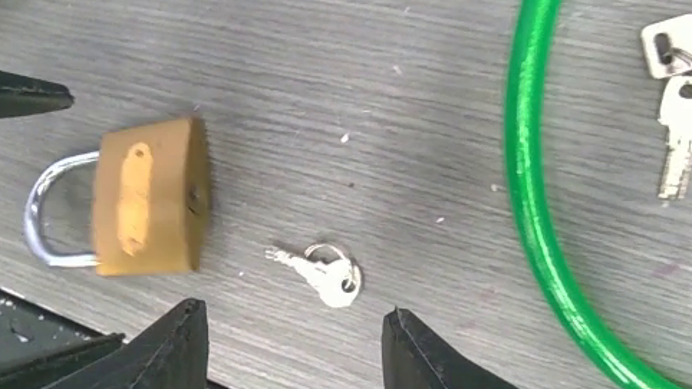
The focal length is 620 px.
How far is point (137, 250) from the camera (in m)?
0.265
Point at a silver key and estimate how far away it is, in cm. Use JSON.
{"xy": [689, 114], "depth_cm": 19.7}
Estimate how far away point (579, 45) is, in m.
0.208
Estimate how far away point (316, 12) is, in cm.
24.1
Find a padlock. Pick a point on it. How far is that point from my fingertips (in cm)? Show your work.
Where the fingertips would meet: at (293, 319), depth ≈ 14.9 cm
Padlock: at (152, 157), depth ≈ 26.2 cm
Forward = object depth - fingertip depth = 26.2 - 14.9 = 11.3 cm
Right of the fingertips ≈ -6.2 cm
Down from the fingertips ≈ -5.6 cm
Straight-line distance = √(forward² + right² + down²) = √(11.3² + (-6.2)² + (-5.6)²) = 14.1 cm
